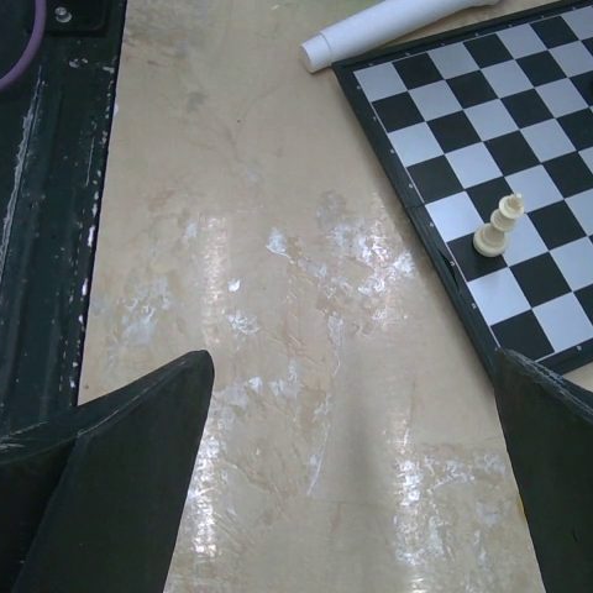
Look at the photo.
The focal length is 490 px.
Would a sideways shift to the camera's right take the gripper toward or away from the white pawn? Toward.
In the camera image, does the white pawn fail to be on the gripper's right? No.
